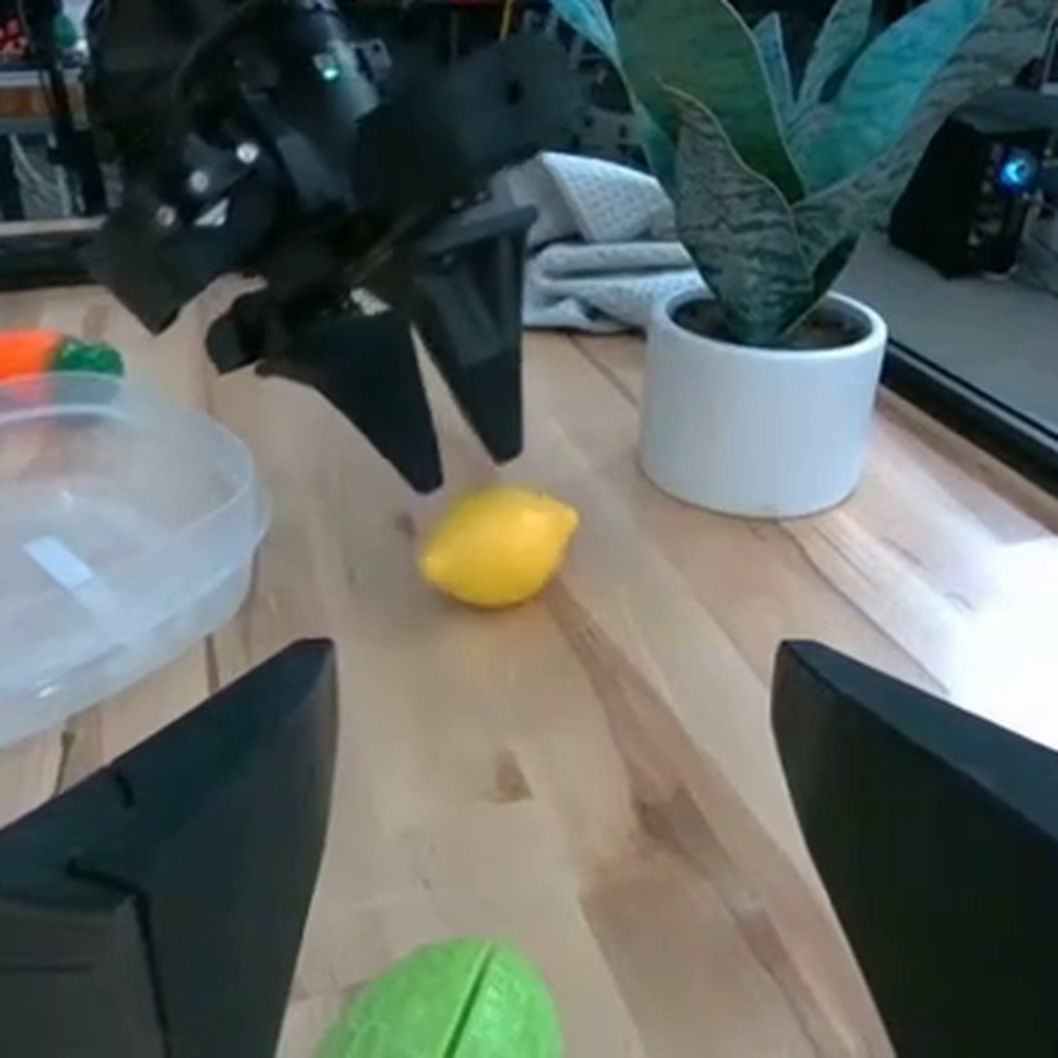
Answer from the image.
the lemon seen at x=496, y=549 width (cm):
4.7
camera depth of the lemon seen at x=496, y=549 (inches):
13.3
